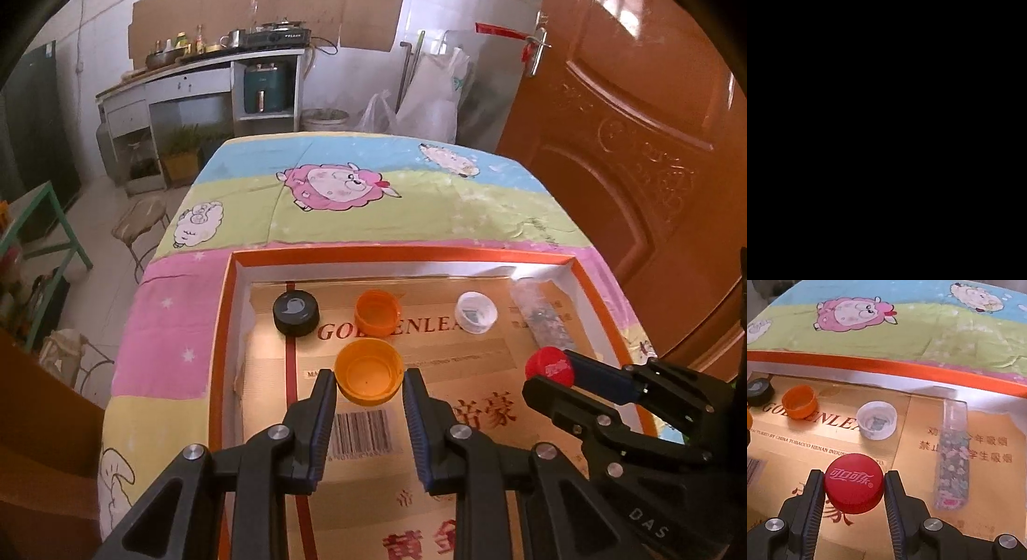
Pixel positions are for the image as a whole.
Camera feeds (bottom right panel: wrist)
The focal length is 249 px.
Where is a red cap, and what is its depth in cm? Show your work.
Pixel: (854, 482)
Edges: (828, 499), (880, 468)
Size in pixels = √((880 - 828)² + (499 - 468)²) = 61 px
Actual size ≈ 2.9 cm
Distance from the camera = focal length × actual size / size in pixels = 249 × 2.9 / 61 = 11.8 cm
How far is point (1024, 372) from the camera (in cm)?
21.7
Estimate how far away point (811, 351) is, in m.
0.28
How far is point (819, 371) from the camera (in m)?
0.23
